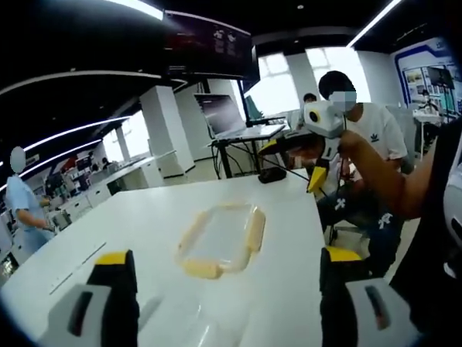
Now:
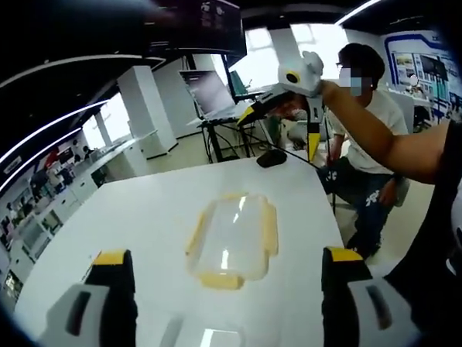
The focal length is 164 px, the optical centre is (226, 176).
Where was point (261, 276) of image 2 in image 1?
[241, 269]
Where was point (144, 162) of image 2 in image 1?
[160, 180]
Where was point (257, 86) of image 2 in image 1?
[273, 113]
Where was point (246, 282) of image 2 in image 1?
[224, 273]
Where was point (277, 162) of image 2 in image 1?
[276, 178]
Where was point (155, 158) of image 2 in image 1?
[171, 178]
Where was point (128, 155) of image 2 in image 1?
[145, 171]
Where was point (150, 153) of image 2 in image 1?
[167, 173]
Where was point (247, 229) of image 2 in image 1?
[236, 231]
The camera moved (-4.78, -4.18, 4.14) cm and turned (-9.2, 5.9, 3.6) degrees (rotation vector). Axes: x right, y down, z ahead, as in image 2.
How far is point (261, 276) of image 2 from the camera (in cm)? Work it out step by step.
Match in image 1: (241, 269)
Lens distortion: too large to triangulate
Depth ≈ 20.7 cm
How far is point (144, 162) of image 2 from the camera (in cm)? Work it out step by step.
Match in image 1: (160, 180)
Lens distortion: too large to triangulate
Depth ≈ 283.4 cm
